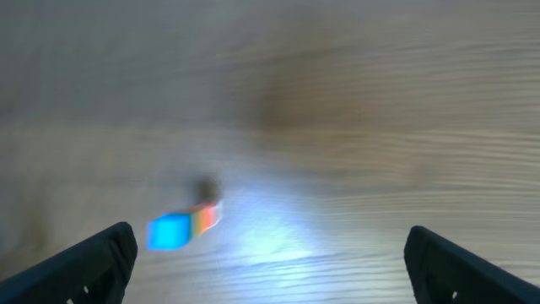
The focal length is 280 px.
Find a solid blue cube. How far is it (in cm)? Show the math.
Pixel: (170, 229)
Edge pixels: (148, 232), (190, 232)
Size in pixels = 190 - 148 = 42 px
Real size ≈ 3.8 cm
Distance = focal length · real size / size in pixels = 280 · 3.8 / 42 = 25.3 cm
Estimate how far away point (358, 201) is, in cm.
36.1
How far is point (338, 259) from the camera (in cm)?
35.9
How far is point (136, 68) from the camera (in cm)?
38.7
